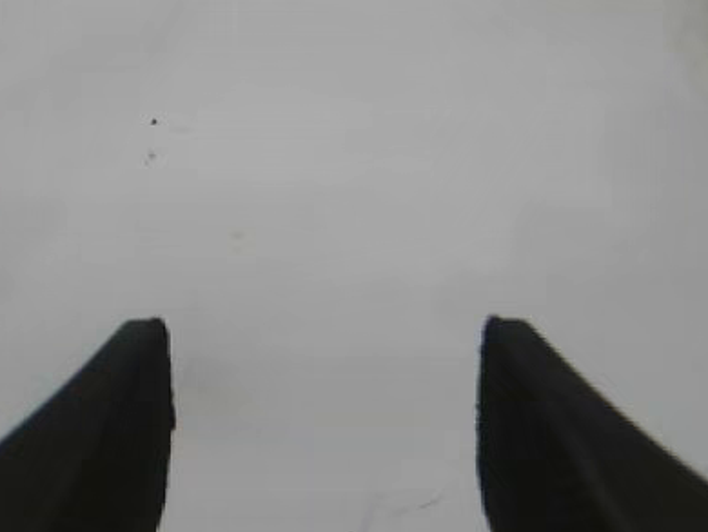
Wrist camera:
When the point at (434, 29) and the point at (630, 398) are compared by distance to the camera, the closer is the point at (630, 398).
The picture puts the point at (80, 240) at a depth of 0.414 m.
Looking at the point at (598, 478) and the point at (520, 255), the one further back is the point at (520, 255).
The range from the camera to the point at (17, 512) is 0.079 m.
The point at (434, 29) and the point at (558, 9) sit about 0.064 m from each other.
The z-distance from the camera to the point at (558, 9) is 0.473 m.
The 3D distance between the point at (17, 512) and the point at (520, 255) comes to 0.340 m.
